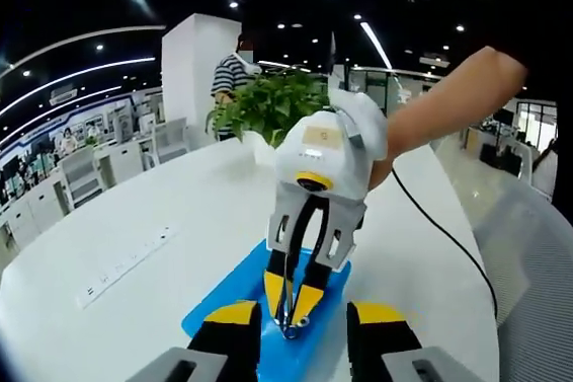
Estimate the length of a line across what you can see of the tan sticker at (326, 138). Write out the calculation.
True span ≈ 2.4 cm
Endpoints: (304, 135), (341, 140)
Span in pixels = √((341 - 304)² + (140 - 135)²) = 37 px
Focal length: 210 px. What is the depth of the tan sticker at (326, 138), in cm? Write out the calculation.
Distance = focal length · true span / span in pixels = 210 · 2.4 / 37 = 13.6 cm
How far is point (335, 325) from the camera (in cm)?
22.1
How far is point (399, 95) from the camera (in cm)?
520.3
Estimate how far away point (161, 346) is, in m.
0.174
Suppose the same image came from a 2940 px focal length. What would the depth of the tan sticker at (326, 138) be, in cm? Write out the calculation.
Distance = focal length · true span / span in pixels = 2940 · 2.4 / 37 = 190.7 cm
